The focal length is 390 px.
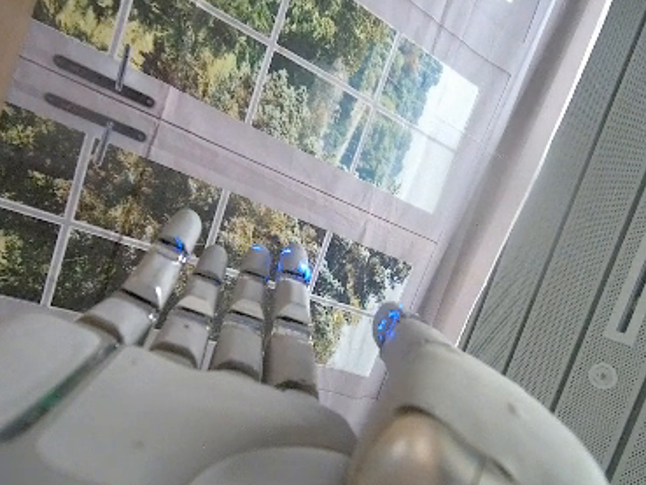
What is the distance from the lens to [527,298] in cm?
143.7

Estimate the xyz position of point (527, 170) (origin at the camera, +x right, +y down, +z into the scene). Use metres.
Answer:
(0.403, -0.128, 0.825)

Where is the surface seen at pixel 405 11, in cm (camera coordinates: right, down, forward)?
(13.2, -34.8, 69.0)

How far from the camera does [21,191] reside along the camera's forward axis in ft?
1.623

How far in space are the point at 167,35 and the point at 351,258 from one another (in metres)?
0.430

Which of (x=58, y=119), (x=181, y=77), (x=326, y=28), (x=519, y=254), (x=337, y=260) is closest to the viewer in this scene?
(x=58, y=119)

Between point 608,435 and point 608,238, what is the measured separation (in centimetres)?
55.0

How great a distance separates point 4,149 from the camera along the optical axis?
1.581 feet

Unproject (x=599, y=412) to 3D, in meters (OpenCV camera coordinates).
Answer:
(0.797, 0.460, 1.159)

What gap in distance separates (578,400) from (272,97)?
1.226 metres

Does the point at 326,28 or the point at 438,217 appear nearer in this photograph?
the point at 326,28

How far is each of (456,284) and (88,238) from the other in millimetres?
666

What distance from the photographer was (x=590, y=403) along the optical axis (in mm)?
1187

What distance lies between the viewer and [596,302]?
126.9cm

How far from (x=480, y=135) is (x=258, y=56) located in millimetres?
447

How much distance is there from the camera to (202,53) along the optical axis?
0.570 metres

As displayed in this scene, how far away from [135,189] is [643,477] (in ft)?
4.512

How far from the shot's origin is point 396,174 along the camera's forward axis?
73.5 cm

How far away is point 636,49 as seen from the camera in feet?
4.721

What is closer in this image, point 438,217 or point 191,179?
point 191,179

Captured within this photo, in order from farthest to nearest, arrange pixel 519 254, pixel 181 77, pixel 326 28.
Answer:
pixel 519 254 → pixel 326 28 → pixel 181 77

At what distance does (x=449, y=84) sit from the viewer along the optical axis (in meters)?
0.747

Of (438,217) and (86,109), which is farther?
(438,217)
